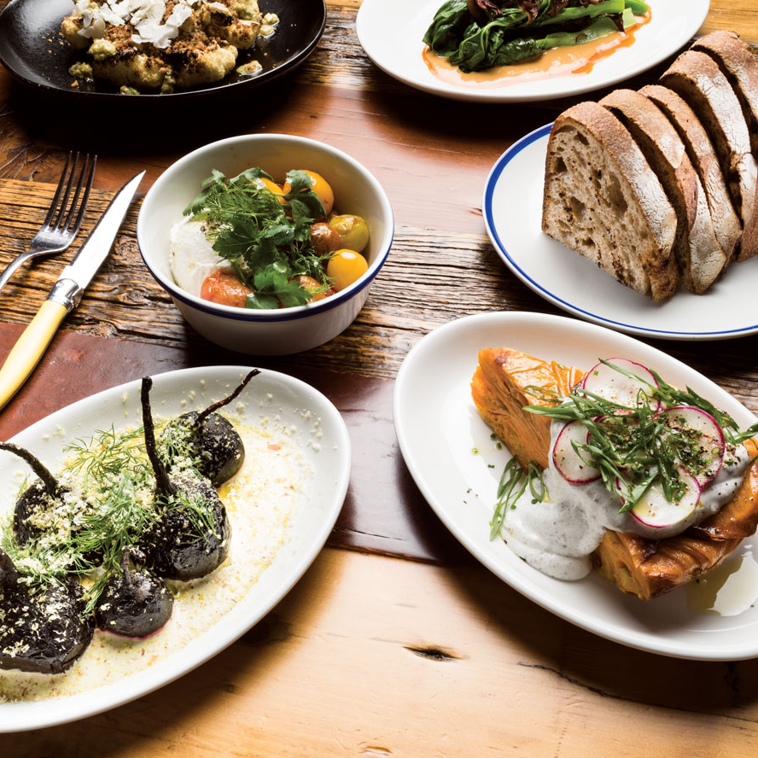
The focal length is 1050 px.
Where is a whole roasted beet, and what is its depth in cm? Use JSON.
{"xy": [181, 516], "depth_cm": 48.1}
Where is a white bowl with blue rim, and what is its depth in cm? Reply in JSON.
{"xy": [277, 165], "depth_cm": 62.1}
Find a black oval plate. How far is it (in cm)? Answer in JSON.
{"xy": [54, 55], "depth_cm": 73.3}
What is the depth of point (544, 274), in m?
0.623
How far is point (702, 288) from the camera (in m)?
0.608
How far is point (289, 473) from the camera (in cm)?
53.4
